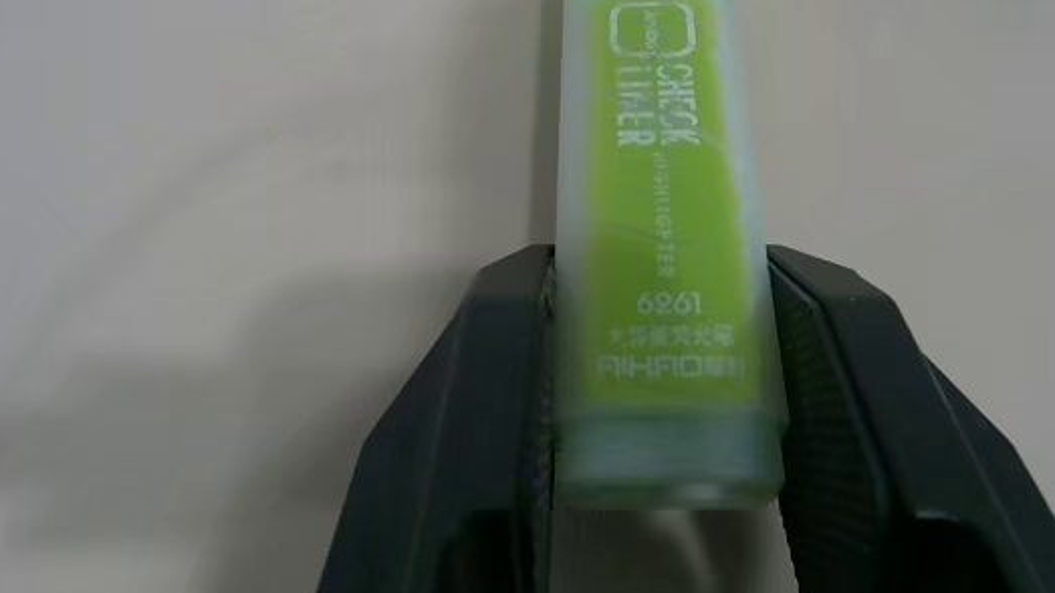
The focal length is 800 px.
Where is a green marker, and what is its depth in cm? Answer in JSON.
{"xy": [670, 406], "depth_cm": 7.9}
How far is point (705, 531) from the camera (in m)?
0.086
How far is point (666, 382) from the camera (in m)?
0.080
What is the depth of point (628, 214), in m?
0.091
